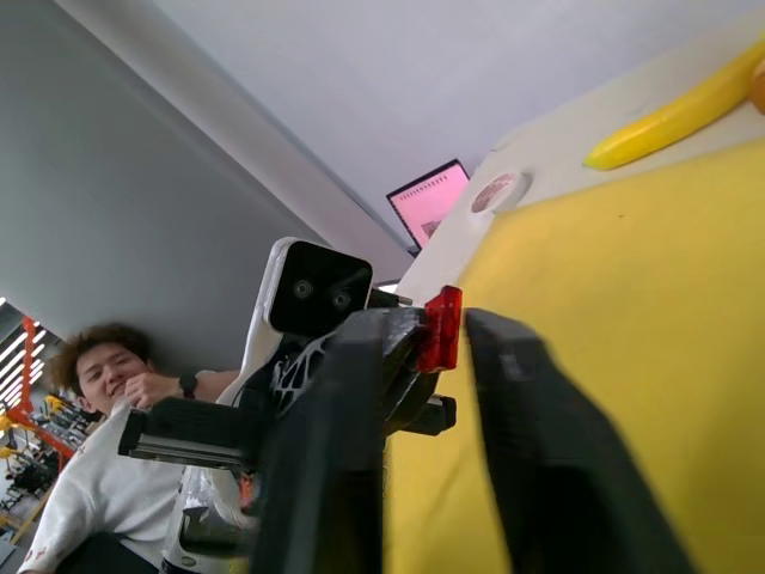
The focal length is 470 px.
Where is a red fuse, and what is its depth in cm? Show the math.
Location: (440, 328)
Opposite edges: (436, 371), (443, 288)
Apparent size = √((443 − 436)² + (371 − 288)²) = 83 px
Real size ≈ 1.8 cm
Distance = focal length × real size / apparent size = 470 × 1.8 / 83 = 10.2 cm
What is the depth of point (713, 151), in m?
0.403
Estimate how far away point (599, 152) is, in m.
0.508
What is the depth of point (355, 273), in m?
0.217
